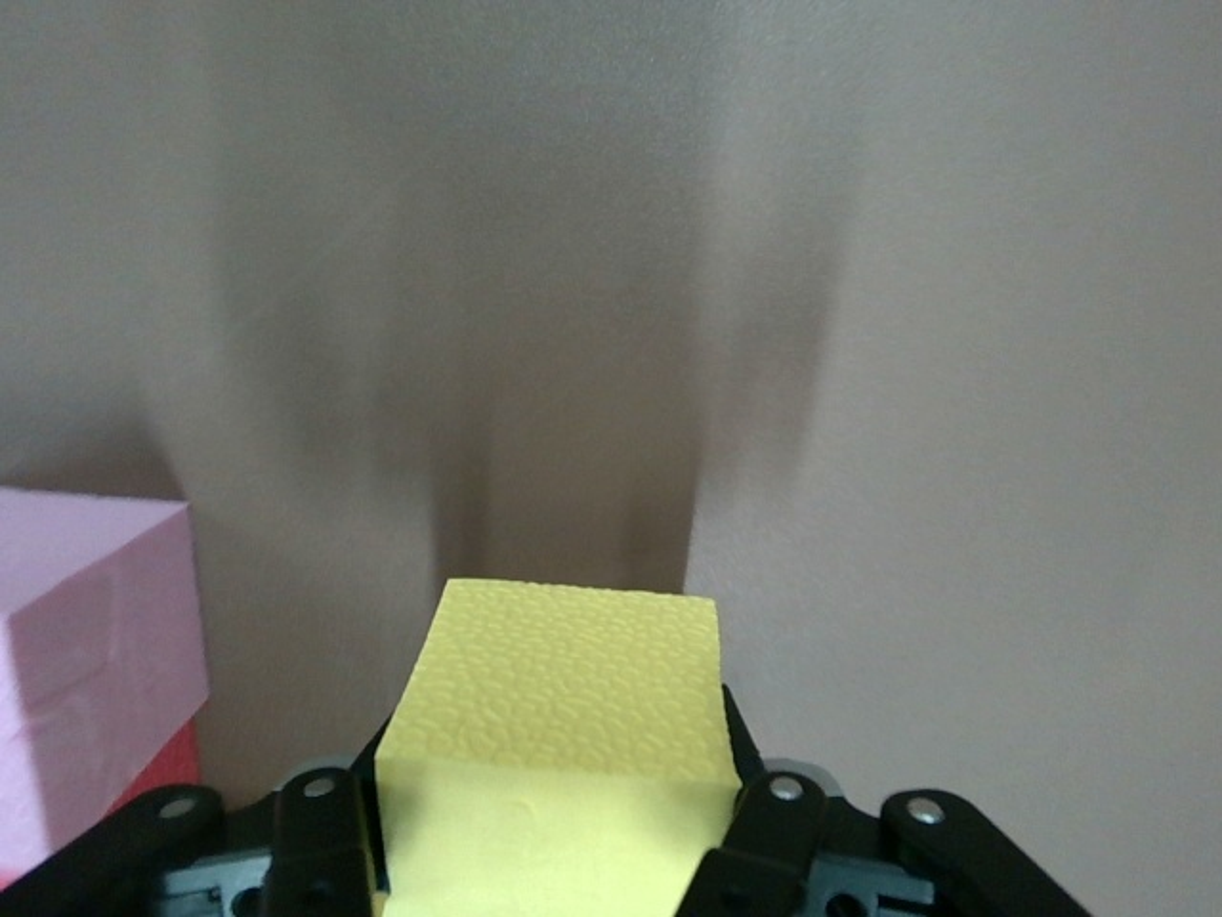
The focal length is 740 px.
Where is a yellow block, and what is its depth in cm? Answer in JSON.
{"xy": [558, 778], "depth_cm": 11.8}
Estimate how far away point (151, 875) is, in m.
0.095
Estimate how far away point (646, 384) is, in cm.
18.4
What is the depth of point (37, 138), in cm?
16.9
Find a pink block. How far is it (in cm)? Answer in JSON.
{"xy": [104, 677], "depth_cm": 16.6}
